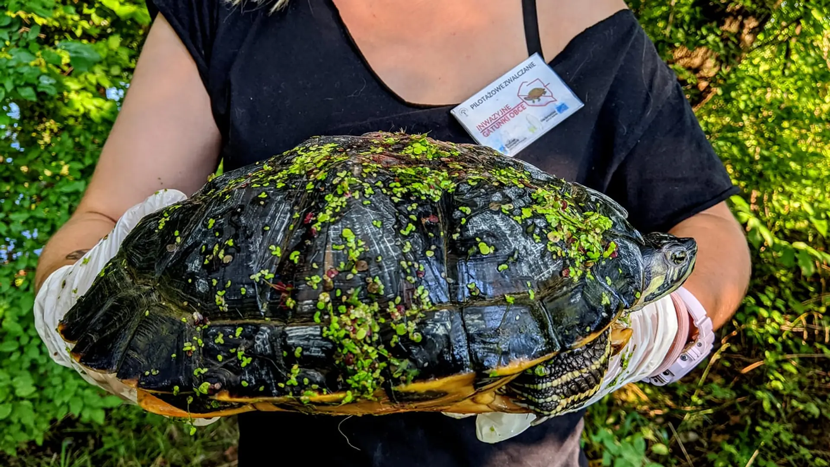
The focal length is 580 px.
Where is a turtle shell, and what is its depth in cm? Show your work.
Position in the image: (358, 283)
Edges: (63, 320), (640, 245)
Apparent size = sqrt((640 - 63)^2 + (320 - 245)^2) = 582 px
Real size: about 25.9 cm
Depth = focal length * real size / apparent size = 580 * 25.9 / 582 = 25.8 cm
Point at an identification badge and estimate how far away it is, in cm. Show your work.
Position in the image: (517, 106)
Edges: (467, 129), (567, 86)
Apparent size = sqrt((567 - 467)^2 + (129 - 86)^2) = 109 px
Real size: about 7.1 cm
Depth = focal length * real size / apparent size = 580 * 7.1 / 109 = 37.8 cm
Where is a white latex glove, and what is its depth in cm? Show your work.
Position in the image: (81, 283)
Edges: (69, 367), (157, 191)
Apparent size = sqrt((157 - 69)^2 + (367 - 191)^2) = 197 px
Real size: about 11.1 cm
Depth = focal length * real size / apparent size = 580 * 11.1 / 197 = 32.7 cm
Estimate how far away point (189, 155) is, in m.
0.375
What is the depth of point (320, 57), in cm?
37.5
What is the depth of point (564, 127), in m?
0.380
